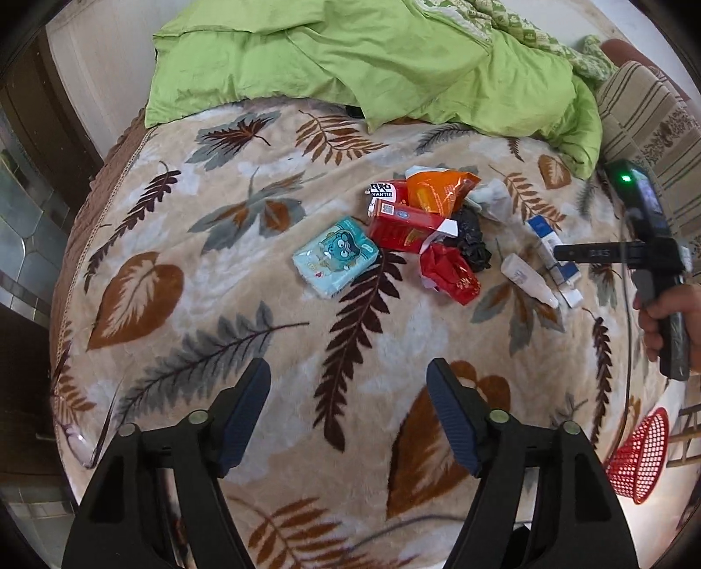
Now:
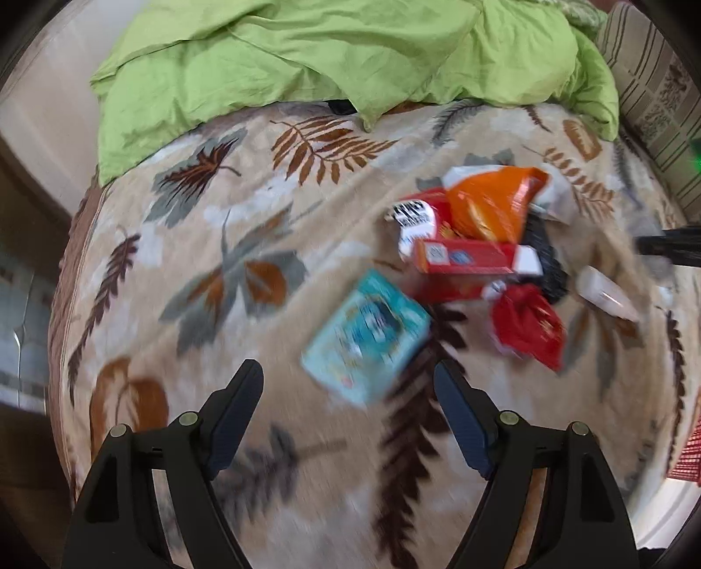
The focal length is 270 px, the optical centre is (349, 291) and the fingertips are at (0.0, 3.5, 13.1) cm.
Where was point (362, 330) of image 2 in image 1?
[334, 246]
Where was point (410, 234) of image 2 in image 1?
[375, 199]
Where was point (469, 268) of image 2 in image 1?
[406, 221]
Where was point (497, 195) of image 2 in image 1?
[437, 185]
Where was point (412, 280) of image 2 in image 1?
[372, 228]
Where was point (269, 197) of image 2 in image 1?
[289, 165]
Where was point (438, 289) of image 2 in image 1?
[389, 240]
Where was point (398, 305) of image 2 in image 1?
[359, 240]
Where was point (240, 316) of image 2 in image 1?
[254, 233]
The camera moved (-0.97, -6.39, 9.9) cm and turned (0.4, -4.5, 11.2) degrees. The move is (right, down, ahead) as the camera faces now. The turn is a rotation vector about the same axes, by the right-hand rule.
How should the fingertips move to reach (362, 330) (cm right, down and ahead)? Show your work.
Match in image 1: (334, 246)
Lens distortion: small
Corrected for the turn = (334, 246) rotated by (-0.4, 4.5, -11.2) degrees = (347, 250)
Disparity in y = 250 − 330 = -80 px
Pixels from centre = 250 − 291 = -41 px
Depth = (focal length × move down − pixels from centre × move ahead) / disparity = (270 × (-6.39) − (-41) × 9.9) / (-80) = (-1725.3 − (-405.9)) / (-80) = -1319.4 / (-80) = 16.5 cm
Right of the camera = (x − centre x) × depth / focal length = (362 − 349) × 16.5 / 270 = 0.8 cm
Down from the camera = (y − centre y) × depth / focal length = (330 − 291) × 16.5 / 270 = 2.4 cm
From the fingertips = (right, down, depth) − fingertips = (0.8, 2.4, 16.5) − (0.0, 3.5, 13.1) = (0.8, -1.1, 3.4) cm
Would the fingertips close on that exact spot? no
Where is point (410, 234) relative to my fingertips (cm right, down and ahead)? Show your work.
Match in image 1: (375, 199)
Lens distortion: too large to triangulate
Depth ≈ 18.7 cm
Right of the camera ≈ 4.4 cm
Down from the camera ≈ -4.1 cm
From the fingertips = (right, down, depth) − fingertips = (4.4, -4.1, 18.7) − (0.0, 3.5, 13.1) = (4.4, -7.6, 5.6) cm
Would the fingertips close on that exact spot? no
